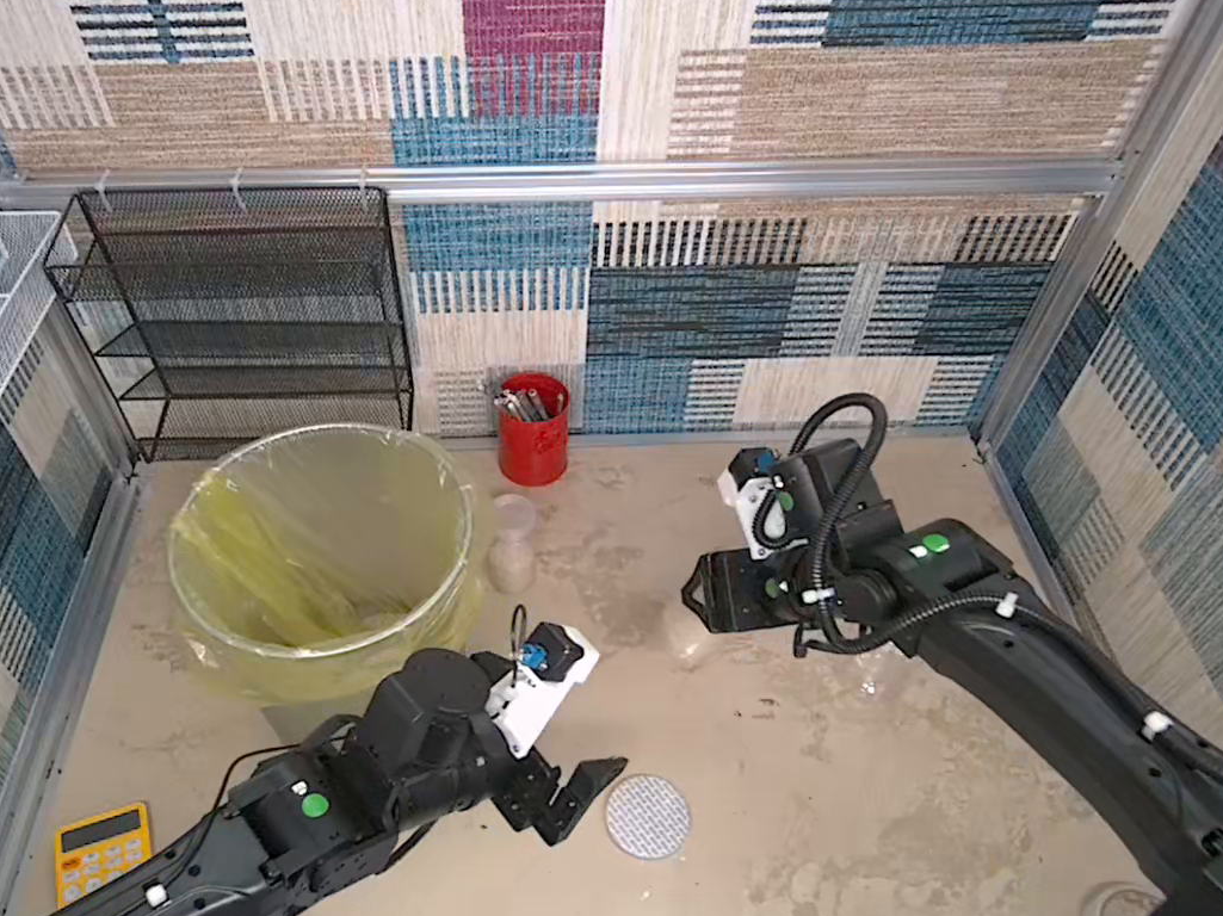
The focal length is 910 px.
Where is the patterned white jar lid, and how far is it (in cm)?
(647, 816), 89.3 cm
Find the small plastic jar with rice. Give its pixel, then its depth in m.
(512, 557), 1.041 m
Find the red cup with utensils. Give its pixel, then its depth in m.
(532, 408), 1.058 m
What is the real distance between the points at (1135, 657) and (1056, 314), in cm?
41.7
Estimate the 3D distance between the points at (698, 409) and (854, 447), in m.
0.633
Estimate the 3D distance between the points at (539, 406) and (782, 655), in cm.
39.7
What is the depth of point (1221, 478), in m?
0.862
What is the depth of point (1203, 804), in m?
0.443
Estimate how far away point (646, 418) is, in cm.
125.6
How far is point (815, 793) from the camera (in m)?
0.922
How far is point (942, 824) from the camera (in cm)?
90.1
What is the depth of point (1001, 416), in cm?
122.2
